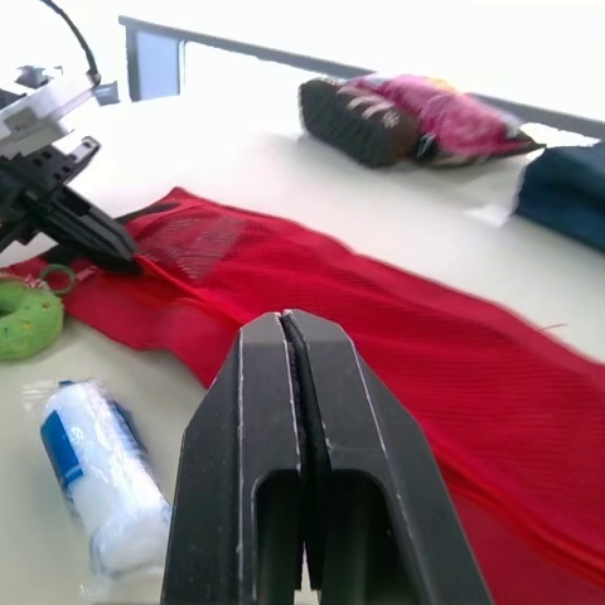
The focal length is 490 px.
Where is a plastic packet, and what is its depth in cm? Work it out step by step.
Pixel: (91, 441)
Opposite edges: (74, 382), (136, 579)
Apparent size = √((136 - 74)² + (579 - 382)²) = 207 px
Physical size ≈ 8.7 cm
Distance from the camera = focal length × physical size / apparent size = 490 × 8.7 / 207 = 20.6 cm
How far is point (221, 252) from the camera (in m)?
0.341
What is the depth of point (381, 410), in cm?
6.6
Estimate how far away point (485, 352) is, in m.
0.276
